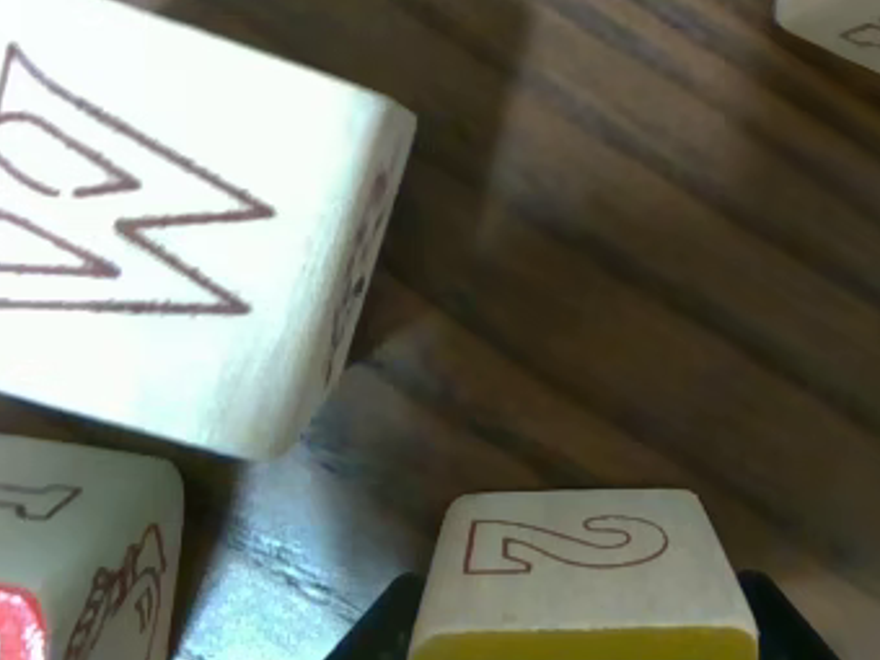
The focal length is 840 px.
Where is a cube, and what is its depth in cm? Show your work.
Pixel: (164, 172)
Opposite edges: (83, 412), (200, 31)
Size in pixels = sqrt((200 - 83)^2 + (412 - 31)^2) = 399 px
Physical size ≈ 2.9 cm
Distance from the camera = focal length * physical size / size in pixels = 840 * 2.9 / 399 = 6.1 cm
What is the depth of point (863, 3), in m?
0.07
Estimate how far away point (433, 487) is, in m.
0.10
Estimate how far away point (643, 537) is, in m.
0.09
